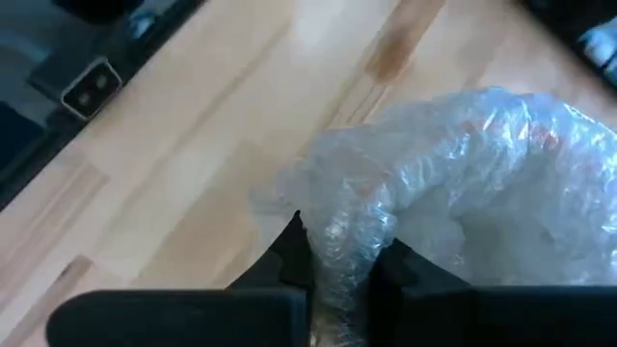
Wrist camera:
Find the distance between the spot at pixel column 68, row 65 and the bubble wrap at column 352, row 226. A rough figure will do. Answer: approx. 24 cm
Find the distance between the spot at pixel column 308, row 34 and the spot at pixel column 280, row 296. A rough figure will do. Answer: approx. 28 cm
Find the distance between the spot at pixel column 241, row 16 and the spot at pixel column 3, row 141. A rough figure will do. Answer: approx. 19 cm
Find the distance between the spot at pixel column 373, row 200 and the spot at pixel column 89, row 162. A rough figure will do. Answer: approx. 22 cm
